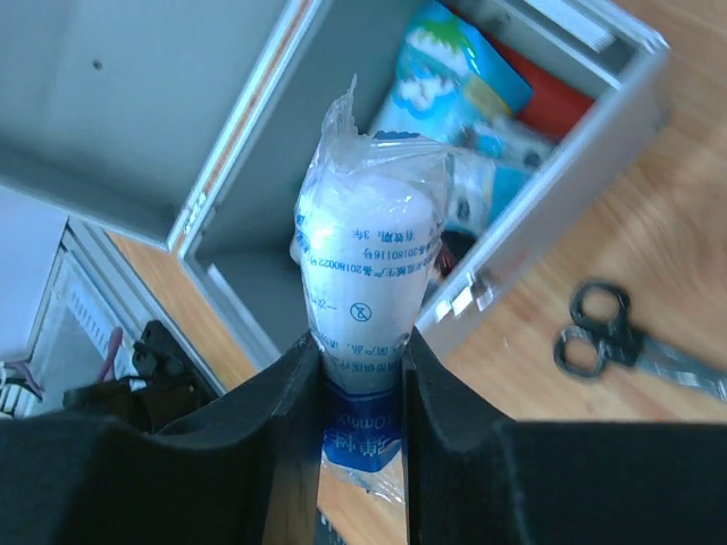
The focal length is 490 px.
At what distance from the camera does the spot at (671, 430) appear?
A: 3 cm B: 6 cm C: 10 cm

A: 3 cm

Work out how far the spot at (645, 363) is from the camera's viewpoint.
A: 9 cm B: 16 cm C: 28 cm D: 48 cm

C: 28 cm

Tell me how far into the scene the spot at (537, 99) sits, measured from the camera.
A: 106 cm B: 54 cm C: 28 cm

C: 28 cm

Judging from the image, how far is the spot at (537, 99) from the spot at (392, 374)?
A: 11 cm B: 32 cm C: 16 cm D: 23 cm

D: 23 cm

Of the spot at (114, 120) and the spot at (392, 374), which lies nearer to the camera?
A: the spot at (114, 120) B: the spot at (392, 374)

B: the spot at (392, 374)

